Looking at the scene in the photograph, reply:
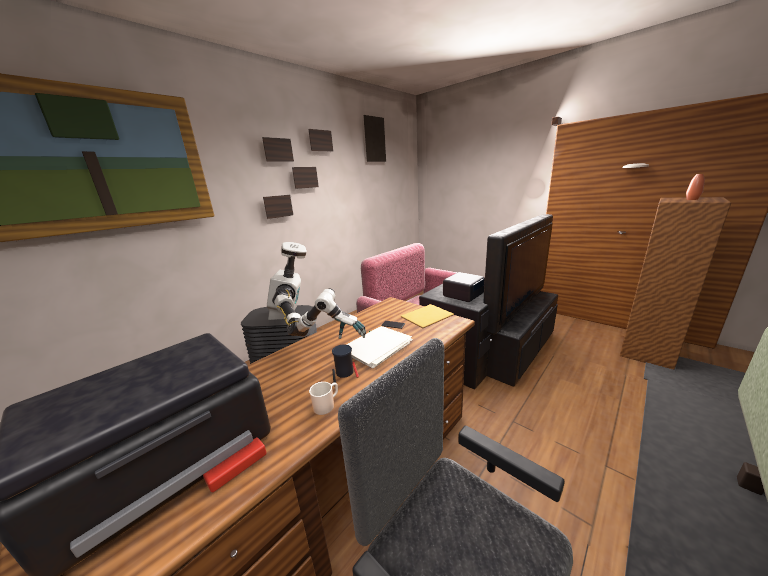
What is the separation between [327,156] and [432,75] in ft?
4.963

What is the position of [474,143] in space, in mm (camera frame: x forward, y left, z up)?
(3677, -1145, 1828)

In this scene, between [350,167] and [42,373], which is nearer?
[42,373]

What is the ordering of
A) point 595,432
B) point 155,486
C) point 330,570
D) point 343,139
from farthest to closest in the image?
point 343,139 > point 595,432 > point 330,570 > point 155,486

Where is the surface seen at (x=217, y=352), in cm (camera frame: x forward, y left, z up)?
(104.9, 60.1, -23.3)

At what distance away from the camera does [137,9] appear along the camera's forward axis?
178.6 cm

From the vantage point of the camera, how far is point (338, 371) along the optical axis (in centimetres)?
137.2

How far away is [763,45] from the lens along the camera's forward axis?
2.108 metres

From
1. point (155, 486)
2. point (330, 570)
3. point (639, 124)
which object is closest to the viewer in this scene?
point (155, 486)

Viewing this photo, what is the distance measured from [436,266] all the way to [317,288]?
2.053m

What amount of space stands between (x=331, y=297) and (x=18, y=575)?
114.4 cm

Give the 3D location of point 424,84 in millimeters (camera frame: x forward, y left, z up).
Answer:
(3575, -498, 2504)

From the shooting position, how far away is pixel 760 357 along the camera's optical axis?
4.310 ft

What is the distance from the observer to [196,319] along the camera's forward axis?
2528 mm

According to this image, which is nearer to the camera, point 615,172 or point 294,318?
point 294,318

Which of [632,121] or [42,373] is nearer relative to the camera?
[42,373]

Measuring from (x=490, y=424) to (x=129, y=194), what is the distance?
2911 millimetres

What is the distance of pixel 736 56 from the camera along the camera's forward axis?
219.8 centimetres

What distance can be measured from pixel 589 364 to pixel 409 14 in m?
3.101

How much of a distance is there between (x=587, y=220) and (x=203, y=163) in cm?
363.6

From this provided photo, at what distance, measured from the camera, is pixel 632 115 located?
256.3 centimetres

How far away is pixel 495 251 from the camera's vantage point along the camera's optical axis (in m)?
2.036

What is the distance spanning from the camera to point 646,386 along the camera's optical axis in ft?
7.426
